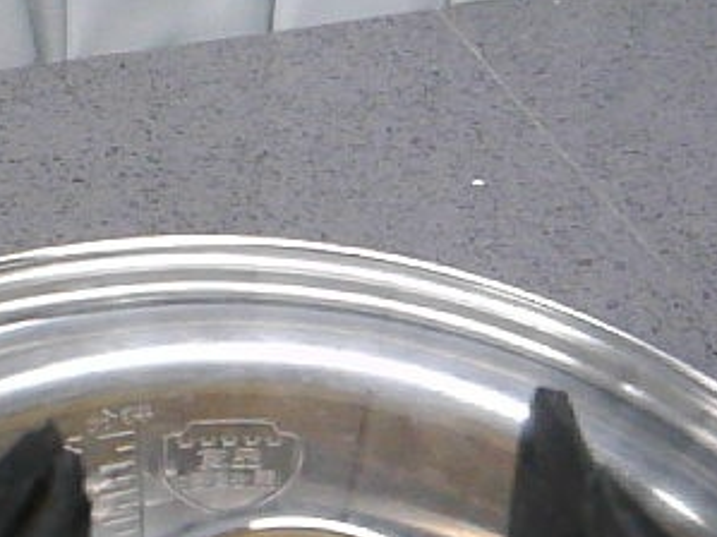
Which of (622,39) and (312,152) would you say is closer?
(312,152)

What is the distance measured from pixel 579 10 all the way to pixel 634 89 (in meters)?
0.069

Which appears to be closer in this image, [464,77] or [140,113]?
[140,113]

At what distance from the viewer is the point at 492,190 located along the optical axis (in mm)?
471

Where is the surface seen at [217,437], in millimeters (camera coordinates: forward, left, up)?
(196, 24, -28)

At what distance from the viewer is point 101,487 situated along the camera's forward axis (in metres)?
0.187

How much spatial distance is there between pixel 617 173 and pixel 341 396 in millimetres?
315

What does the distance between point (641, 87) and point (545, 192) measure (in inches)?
3.93

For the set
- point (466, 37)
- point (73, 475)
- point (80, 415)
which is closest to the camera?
point (73, 475)

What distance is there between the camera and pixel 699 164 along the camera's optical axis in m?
0.501

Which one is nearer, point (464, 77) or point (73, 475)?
point (73, 475)

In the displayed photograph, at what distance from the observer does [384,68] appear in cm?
52.7

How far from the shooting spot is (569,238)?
1.492ft

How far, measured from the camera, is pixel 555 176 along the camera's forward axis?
1.587 ft

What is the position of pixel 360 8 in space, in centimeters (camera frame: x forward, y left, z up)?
(55.3, -0.1, 12.2)

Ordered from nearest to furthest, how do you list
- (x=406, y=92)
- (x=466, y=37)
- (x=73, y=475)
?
(x=73, y=475) < (x=406, y=92) < (x=466, y=37)

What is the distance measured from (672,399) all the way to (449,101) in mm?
342

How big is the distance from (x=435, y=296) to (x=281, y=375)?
0.029 metres

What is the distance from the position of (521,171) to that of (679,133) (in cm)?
8.2

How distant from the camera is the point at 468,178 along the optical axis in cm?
47.5

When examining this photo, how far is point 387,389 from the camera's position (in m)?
0.199

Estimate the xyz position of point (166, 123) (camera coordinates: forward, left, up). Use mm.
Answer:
(478, 78, 59)

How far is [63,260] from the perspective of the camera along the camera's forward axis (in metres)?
0.187
